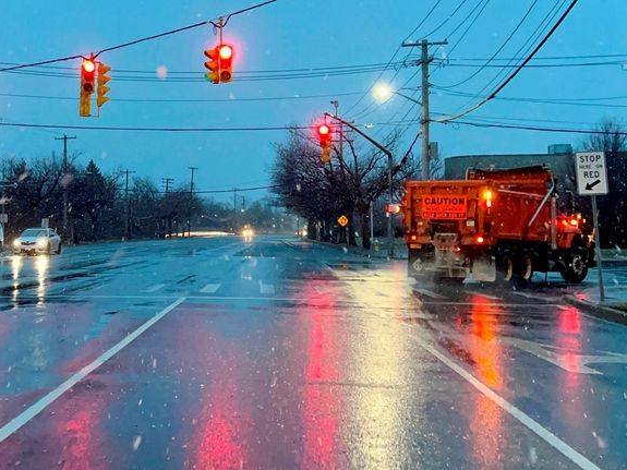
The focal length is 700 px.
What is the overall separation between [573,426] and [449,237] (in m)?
15.2

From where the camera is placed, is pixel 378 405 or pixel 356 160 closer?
pixel 378 405

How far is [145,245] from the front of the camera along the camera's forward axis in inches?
2542

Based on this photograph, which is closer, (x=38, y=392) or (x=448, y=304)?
(x=38, y=392)

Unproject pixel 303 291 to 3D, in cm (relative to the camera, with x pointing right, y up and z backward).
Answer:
(-25, -146, -1798)

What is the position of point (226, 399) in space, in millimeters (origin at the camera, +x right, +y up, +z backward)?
(-845, -1594, -6746)

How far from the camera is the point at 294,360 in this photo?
8692 mm

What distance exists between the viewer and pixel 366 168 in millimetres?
52965

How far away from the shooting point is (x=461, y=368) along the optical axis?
334 inches

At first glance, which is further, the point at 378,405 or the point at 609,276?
the point at 609,276

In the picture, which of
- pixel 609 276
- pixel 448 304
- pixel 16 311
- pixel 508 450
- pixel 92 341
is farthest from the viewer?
pixel 609 276

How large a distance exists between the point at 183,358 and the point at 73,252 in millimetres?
42164

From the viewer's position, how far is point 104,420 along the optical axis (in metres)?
5.99

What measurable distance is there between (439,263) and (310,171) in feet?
115

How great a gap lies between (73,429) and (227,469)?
1.63 m

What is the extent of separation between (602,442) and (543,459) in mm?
769

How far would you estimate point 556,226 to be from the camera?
22362 mm

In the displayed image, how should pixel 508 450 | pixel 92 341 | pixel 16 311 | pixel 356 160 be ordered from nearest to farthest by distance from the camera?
pixel 508 450, pixel 92 341, pixel 16 311, pixel 356 160

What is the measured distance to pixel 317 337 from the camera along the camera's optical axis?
34.4ft

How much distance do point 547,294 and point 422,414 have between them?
520 inches

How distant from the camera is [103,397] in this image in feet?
22.1

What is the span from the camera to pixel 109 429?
18.8 ft

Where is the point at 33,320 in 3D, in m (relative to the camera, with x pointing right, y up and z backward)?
(-4.85, -1.47, -11.96)
